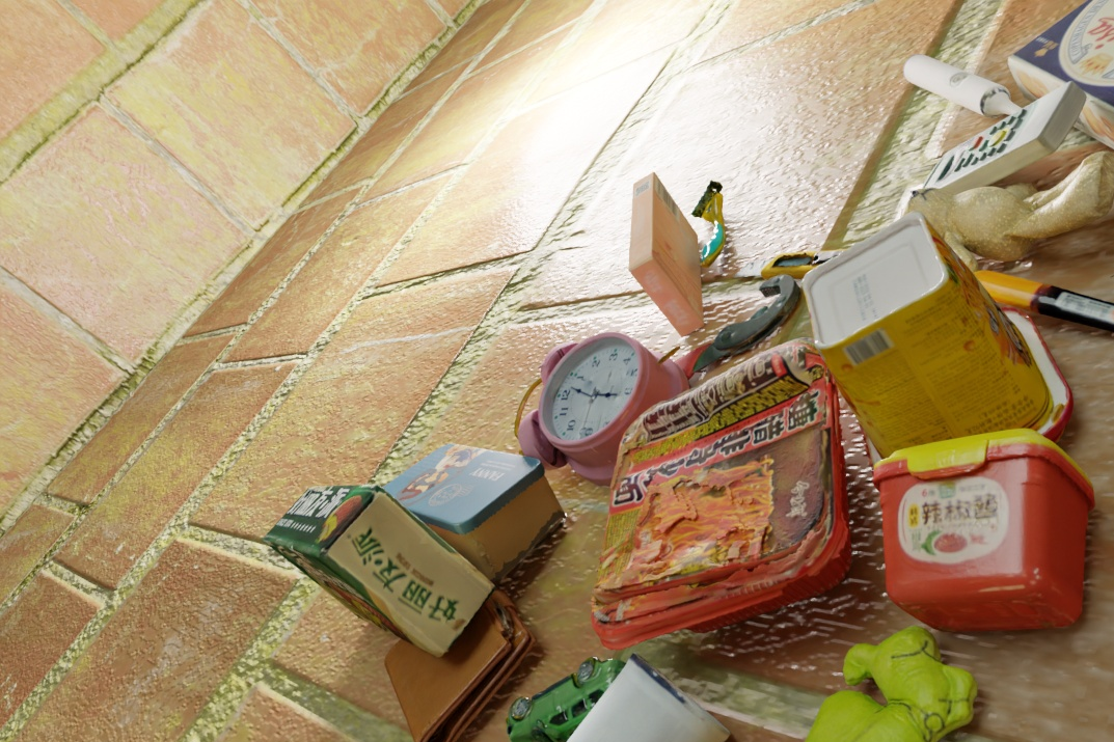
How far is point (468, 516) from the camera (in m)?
0.735
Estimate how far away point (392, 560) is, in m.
0.700
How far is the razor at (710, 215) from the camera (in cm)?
89.2
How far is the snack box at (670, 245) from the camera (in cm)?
85.7
